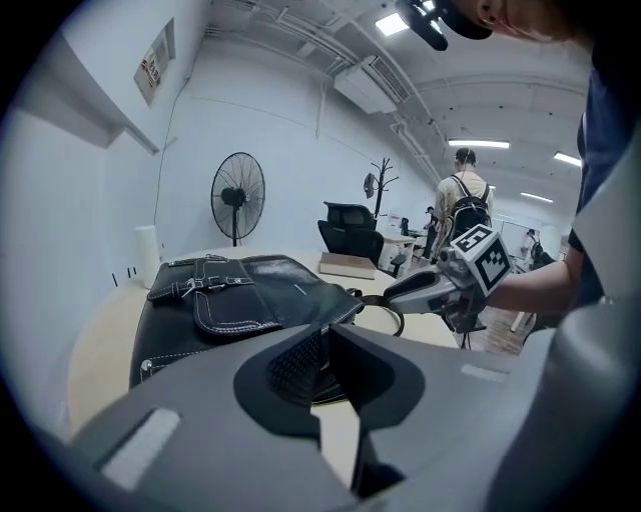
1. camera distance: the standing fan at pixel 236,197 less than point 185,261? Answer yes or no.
No.
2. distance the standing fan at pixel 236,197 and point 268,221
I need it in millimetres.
513 millimetres.
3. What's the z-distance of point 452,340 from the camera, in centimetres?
25.7 centimetres.
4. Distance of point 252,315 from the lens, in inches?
5.6 inches.
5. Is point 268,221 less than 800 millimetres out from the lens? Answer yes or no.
No.
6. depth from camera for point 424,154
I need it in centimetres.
271.8 centimetres.
